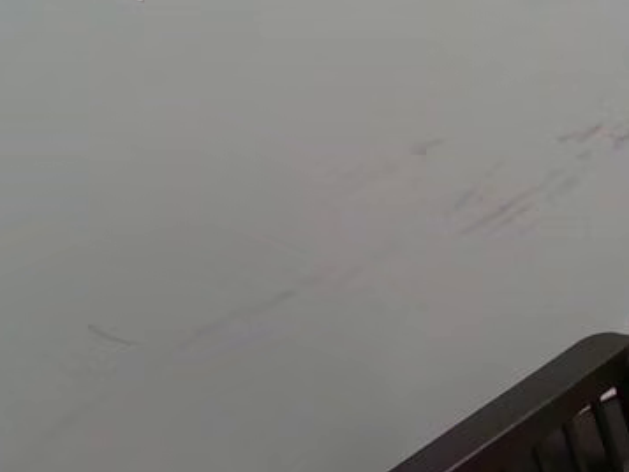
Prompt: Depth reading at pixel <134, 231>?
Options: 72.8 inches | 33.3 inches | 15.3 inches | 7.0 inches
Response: 15.3 inches

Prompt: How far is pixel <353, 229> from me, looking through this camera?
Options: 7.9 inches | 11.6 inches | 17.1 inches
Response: 17.1 inches

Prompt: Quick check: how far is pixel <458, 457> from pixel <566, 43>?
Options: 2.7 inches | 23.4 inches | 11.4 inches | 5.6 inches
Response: 11.4 inches

